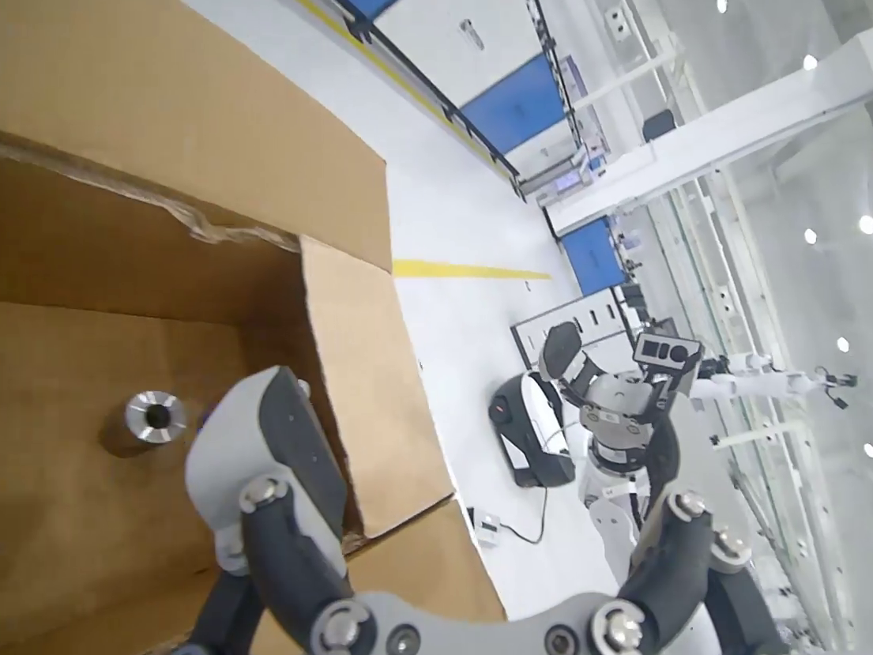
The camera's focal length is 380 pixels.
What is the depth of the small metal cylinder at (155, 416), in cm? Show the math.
Physical size ≈ 3.9 cm
Opposite edges: (155, 390), (155, 446)
Apparent size = 446 − 390 = 56 px
Distance from the camera = focal length × physical size / apparent size = 380 × 3.9 / 56 = 26.5 cm
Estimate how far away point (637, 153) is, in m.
6.574
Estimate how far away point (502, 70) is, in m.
3.270
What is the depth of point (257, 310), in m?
0.365
